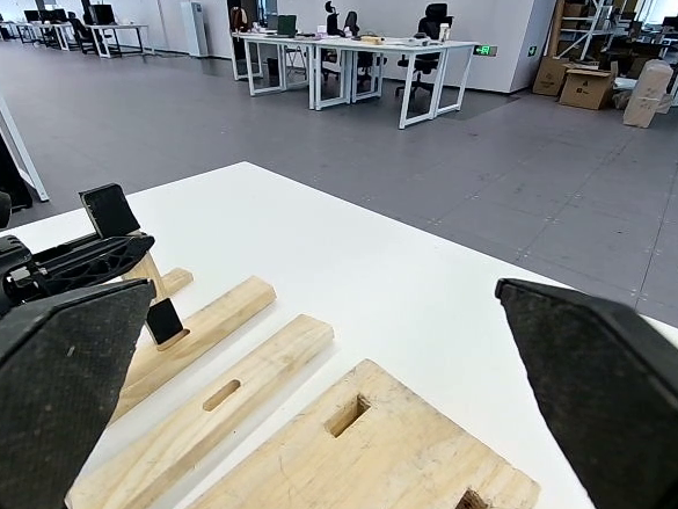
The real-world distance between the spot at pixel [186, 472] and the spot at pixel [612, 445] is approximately 22.9 cm.
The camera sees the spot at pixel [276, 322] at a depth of 33.3 cm.
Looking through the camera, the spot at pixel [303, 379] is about 27.2 cm away.
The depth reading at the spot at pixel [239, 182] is 63.7 cm.
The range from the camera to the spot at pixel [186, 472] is 21.0 cm.
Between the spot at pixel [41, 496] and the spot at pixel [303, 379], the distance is 22.3 cm.
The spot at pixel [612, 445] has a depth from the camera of 6.1 cm.
